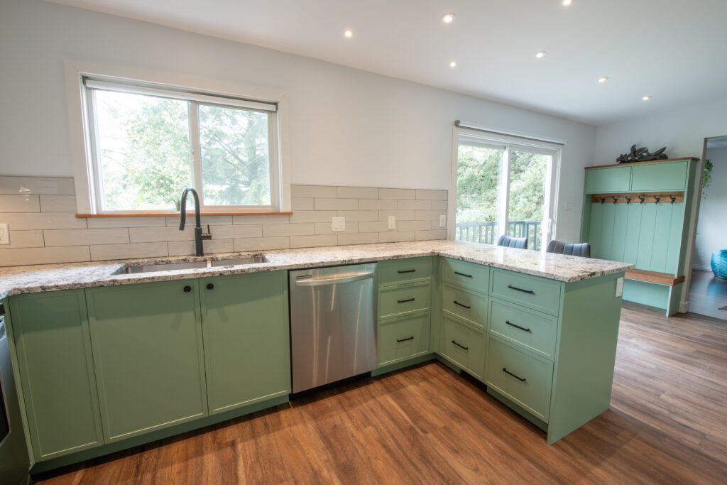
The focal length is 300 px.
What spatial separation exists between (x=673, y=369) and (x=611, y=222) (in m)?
2.37

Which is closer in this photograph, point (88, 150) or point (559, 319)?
point (559, 319)

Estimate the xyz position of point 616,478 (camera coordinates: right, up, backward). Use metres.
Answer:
(1.19, -1.11, -1.40)

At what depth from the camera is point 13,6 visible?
161cm

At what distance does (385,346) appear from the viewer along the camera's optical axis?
218 cm

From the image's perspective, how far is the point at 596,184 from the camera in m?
4.12

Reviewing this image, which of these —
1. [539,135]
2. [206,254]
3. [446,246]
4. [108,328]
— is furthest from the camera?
[539,135]

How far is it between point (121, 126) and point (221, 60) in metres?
0.78

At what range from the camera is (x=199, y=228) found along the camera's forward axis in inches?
77.0

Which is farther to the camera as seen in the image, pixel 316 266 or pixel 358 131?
pixel 358 131

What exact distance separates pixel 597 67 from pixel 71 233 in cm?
399

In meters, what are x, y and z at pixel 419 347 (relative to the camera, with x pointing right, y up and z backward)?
(0.43, -0.82, -2.32)

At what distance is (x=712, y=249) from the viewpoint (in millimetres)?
5832

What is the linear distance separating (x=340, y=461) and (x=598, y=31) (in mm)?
3021

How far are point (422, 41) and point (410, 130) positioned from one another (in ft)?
2.68

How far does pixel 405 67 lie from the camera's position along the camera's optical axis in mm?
2479

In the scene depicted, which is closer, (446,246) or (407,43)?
(407,43)

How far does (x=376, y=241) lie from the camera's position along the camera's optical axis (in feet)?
8.96

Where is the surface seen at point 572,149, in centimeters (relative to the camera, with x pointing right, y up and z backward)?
(286, 127, -409)

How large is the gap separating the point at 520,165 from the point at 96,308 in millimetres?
4159

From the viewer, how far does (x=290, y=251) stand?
224cm

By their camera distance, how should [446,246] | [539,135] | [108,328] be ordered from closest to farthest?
[108,328]
[446,246]
[539,135]

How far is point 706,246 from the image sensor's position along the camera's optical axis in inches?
233
